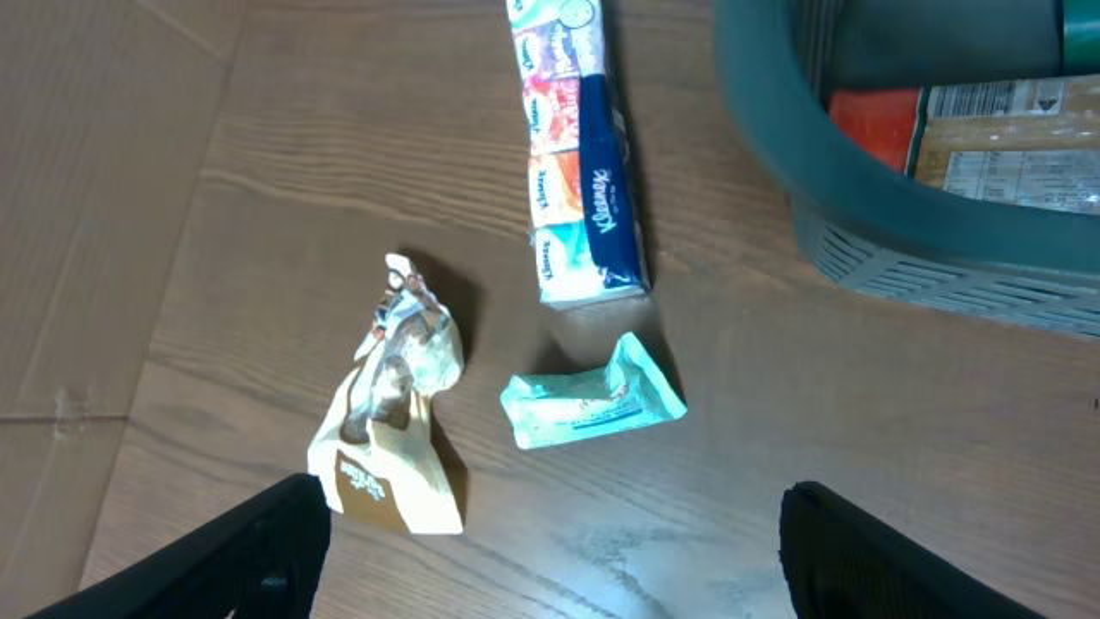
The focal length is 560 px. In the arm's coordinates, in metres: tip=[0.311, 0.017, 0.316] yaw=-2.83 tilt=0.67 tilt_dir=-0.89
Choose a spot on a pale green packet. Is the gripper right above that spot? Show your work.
Pale green packet: pixel (616, 398)
Where the gripper would land: (672, 427)
Error right in the image ≈ -0.033 m
Error up in the image ≈ 0.021 m
Image right, in the arm's axes = (cos(yaw), sin(yaw)) = (cos(-2.83), sin(-2.83)) = (-0.952, -0.307)
Image up, in the arm's axes = (-sin(yaw), cos(yaw)) = (0.307, -0.952)
Move = error right × image right + error up × image up = -0.033 × (-0.952, -0.307) + 0.021 × (0.307, -0.952) = (0.038, -0.010) m
Goal = tip + move = (0.311, 0.017) + (0.038, -0.010) = (0.349, 0.007) m
Distance to move = √(0.038² + (-0.010)²) = 0.039 m
Lined up (within 0.02 m)? 0.039 ≥ 0.02, so no
